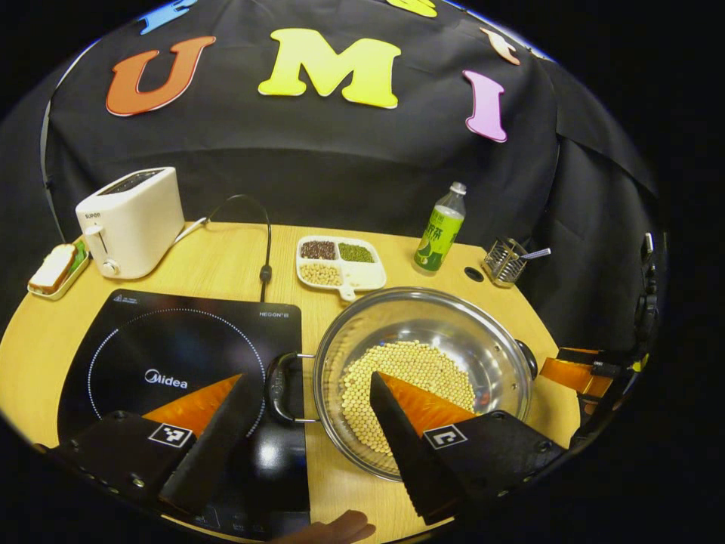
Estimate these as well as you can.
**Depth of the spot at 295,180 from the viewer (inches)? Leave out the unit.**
21.6

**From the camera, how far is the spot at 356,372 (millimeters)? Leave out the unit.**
238

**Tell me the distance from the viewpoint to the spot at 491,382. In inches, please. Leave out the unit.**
10.6

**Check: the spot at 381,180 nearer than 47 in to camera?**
Yes.

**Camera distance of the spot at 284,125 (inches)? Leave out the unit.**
17.7

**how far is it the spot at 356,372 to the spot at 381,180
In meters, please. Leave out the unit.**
0.542

